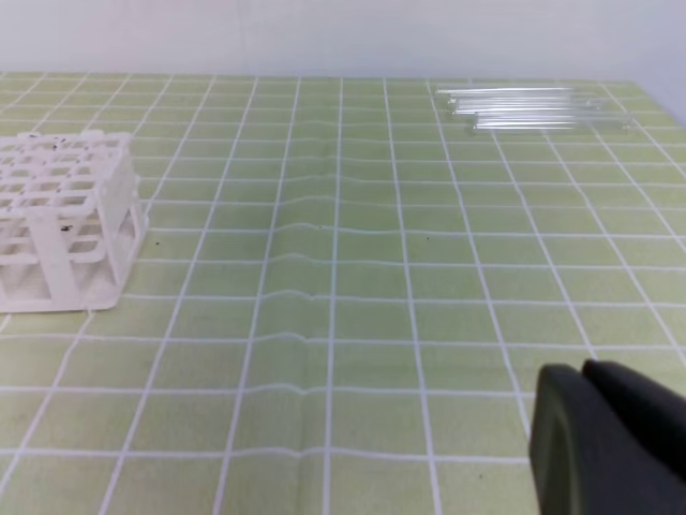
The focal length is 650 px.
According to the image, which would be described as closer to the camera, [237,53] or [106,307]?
[106,307]

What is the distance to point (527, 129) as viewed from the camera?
0.613 meters

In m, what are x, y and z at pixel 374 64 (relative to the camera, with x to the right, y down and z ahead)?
(0.048, -0.239, 0.742)

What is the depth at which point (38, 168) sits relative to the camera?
39.8 cm

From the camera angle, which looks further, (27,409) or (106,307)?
(106,307)

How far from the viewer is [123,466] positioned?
0.291m

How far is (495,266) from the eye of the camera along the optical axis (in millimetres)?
424

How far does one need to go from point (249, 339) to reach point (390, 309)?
85 millimetres

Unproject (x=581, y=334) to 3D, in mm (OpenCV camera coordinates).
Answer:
(140, 33, 368)

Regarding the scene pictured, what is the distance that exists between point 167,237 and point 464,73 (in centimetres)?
44.3

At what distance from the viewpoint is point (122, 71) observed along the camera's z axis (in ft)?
2.461

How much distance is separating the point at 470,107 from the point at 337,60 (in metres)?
0.172

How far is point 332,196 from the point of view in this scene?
0.504 meters

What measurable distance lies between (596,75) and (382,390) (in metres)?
0.566

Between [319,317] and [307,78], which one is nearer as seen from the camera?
[319,317]

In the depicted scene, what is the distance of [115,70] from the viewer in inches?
29.55

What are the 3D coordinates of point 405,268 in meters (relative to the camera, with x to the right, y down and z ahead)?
(0.048, -0.004, 0.422)

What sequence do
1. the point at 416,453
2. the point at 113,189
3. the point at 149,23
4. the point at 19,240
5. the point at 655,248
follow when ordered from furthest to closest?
1. the point at 149,23
2. the point at 655,248
3. the point at 113,189
4. the point at 19,240
5. the point at 416,453

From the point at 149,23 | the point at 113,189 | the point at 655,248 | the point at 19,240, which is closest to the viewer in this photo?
the point at 19,240

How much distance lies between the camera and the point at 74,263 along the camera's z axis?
0.396 m

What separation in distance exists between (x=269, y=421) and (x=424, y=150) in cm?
33.9

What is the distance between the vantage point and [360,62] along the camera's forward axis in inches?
29.21

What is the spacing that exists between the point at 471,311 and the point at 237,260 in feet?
0.508
